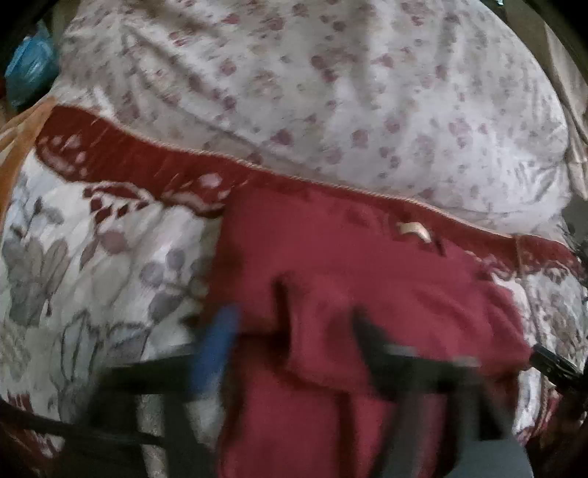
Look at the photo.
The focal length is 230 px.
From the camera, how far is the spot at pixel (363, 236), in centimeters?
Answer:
~22.5 cm
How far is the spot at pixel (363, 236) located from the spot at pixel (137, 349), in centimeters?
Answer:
~23.1 cm
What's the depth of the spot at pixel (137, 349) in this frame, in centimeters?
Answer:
~12.8 cm
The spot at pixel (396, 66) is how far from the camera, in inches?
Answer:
~9.3 in
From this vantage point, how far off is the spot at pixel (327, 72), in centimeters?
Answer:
~25.2 cm
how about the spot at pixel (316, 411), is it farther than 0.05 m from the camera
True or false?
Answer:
True
